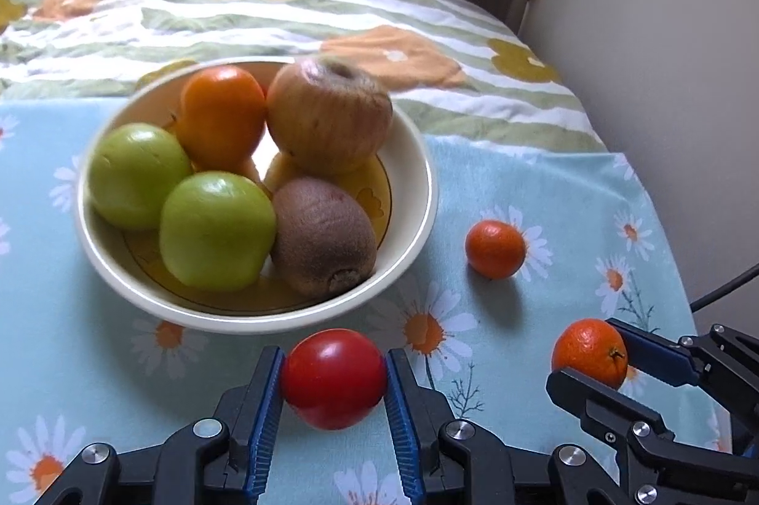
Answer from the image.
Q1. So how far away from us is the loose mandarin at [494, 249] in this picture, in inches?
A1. Maybe 7.6 inches.

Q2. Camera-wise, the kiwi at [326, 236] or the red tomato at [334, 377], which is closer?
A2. The nearer one is the red tomato.

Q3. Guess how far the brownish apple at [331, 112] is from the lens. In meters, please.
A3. Roughly 0.175 meters.

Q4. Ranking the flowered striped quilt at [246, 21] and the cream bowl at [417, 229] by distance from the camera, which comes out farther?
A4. The farther one is the flowered striped quilt.

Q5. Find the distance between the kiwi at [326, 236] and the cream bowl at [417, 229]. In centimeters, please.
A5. About 4.8 centimeters apart.

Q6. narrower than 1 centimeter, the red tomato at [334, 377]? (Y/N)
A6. N

